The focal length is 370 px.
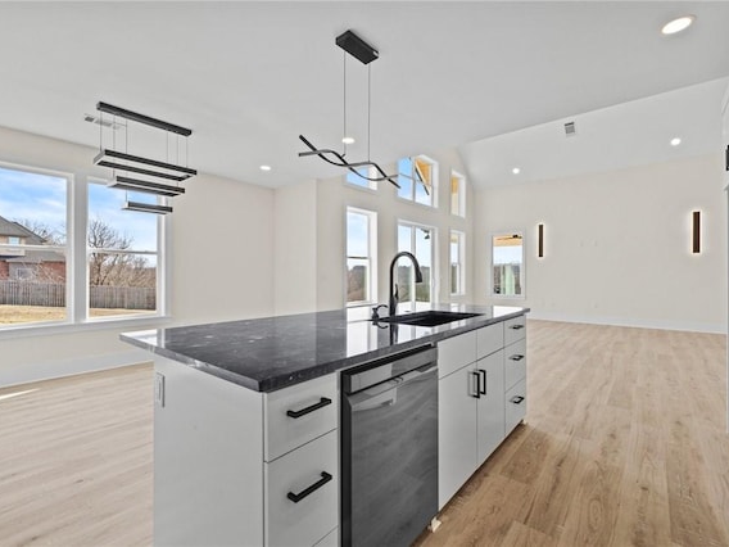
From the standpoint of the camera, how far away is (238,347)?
53.2 inches

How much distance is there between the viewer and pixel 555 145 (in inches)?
313

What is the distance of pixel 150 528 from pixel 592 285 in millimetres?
8848

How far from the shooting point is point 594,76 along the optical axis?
280 centimetres

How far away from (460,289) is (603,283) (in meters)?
3.08

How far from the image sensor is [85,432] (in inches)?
103

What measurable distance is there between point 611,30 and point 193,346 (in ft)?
9.62

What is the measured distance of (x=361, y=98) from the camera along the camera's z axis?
10.3 ft

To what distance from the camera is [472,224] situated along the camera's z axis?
9.94 meters

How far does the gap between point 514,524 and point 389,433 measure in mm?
884

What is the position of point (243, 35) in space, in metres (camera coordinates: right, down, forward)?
(-0.76, -1.50, 2.32)

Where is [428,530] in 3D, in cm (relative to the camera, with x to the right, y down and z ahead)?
(28, 113, 162)

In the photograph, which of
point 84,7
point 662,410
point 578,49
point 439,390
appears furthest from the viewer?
point 662,410

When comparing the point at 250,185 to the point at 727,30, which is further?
the point at 250,185

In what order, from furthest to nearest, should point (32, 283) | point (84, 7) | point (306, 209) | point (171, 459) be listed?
1. point (306, 209)
2. point (32, 283)
3. point (84, 7)
4. point (171, 459)

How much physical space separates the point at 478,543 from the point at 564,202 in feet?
28.2

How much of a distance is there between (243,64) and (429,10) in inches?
52.5

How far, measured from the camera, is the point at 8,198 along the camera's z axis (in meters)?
3.78

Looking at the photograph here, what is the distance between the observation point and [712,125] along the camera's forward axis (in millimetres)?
6505

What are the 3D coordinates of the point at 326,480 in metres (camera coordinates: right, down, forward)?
(-0.11, 0.62, 1.11)

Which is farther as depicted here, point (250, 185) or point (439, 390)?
point (250, 185)

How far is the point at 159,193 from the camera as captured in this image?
140 inches

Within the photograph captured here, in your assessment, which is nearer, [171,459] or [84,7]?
[171,459]
